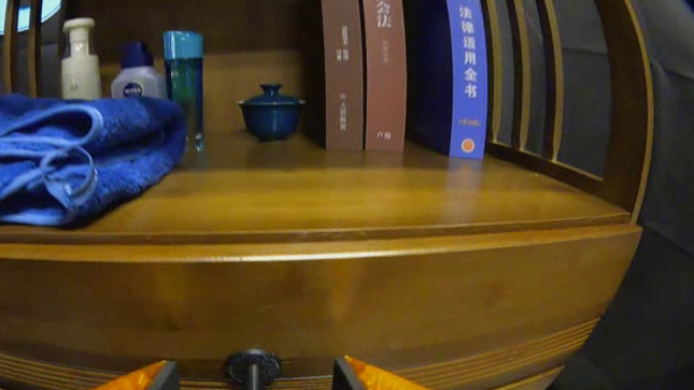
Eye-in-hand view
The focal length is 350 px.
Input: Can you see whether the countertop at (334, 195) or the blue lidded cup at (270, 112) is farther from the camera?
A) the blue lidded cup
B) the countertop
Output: A) the blue lidded cup
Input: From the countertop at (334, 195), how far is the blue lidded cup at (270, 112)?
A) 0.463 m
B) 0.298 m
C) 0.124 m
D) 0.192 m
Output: D) 0.192 m
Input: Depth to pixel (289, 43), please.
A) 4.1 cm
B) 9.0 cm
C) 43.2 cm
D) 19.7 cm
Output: C) 43.2 cm
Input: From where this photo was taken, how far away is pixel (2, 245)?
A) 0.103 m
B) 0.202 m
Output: A) 0.103 m
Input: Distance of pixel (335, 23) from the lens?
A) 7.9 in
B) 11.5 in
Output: B) 11.5 in
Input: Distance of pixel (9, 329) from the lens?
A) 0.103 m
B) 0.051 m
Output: A) 0.103 m
